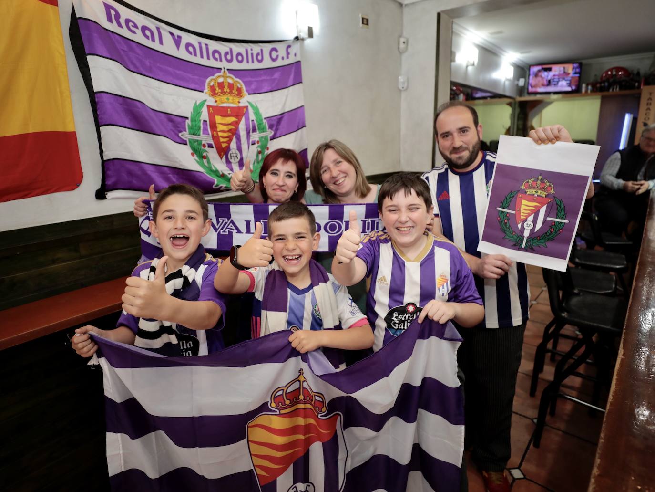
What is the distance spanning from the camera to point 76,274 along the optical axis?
7.11 feet

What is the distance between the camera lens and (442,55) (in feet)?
15.0

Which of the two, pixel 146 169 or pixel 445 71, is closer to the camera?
pixel 146 169

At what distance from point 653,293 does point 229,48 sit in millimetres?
2913

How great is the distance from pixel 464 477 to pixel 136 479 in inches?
51.3

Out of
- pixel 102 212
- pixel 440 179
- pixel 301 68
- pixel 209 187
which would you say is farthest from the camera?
pixel 301 68

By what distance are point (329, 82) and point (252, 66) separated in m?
1.04

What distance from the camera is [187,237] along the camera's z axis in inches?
60.0

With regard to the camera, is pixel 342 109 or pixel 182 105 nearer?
pixel 182 105

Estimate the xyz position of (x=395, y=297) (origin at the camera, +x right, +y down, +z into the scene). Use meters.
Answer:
(0.27, 0.21, 1.56)

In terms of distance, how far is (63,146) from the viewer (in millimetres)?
2023

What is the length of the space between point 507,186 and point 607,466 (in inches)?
45.9

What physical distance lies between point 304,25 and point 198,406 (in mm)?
3198

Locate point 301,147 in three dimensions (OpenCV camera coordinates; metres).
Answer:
(-0.23, -0.88, 3.49)

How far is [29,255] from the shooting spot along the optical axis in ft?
6.44

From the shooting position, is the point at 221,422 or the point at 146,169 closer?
the point at 221,422

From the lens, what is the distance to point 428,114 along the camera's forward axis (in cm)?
468

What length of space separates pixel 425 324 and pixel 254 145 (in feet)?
7.16

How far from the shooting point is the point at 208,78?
2703 millimetres

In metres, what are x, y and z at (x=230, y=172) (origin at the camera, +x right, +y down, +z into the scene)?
(-0.74, -0.56, 2.92)

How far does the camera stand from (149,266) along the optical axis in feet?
5.27

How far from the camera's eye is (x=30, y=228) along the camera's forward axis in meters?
1.97

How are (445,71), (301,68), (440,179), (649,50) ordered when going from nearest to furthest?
1. (440,179)
2. (301,68)
3. (445,71)
4. (649,50)
